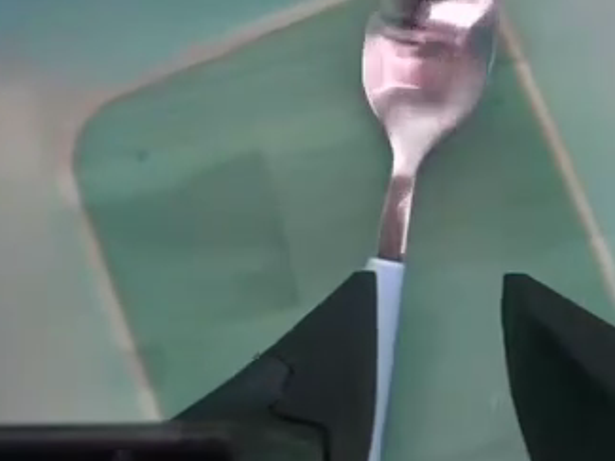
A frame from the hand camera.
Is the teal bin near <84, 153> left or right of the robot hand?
left

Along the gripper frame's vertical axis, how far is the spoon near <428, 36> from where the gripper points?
Move the gripper 4 centimetres up.

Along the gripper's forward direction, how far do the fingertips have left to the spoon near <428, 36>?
That'd be 4 centimetres.

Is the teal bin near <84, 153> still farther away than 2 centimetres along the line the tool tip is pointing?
yes

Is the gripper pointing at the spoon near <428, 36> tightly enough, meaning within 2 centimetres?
no

